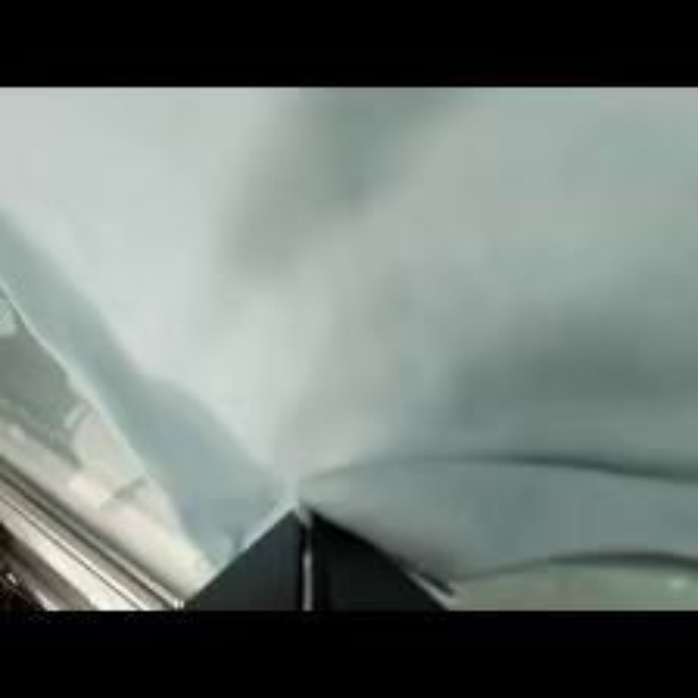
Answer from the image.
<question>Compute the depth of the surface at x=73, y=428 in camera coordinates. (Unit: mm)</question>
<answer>About 402 mm</answer>
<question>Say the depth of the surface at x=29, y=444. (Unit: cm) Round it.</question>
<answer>About 47 cm</answer>
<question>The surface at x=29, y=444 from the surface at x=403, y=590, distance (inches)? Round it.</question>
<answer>About 15 in</answer>
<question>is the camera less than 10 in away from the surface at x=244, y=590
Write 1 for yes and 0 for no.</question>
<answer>1</answer>
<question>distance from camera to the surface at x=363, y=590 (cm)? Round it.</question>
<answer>About 14 cm</answer>
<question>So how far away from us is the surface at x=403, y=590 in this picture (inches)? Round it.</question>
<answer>About 5 in</answer>
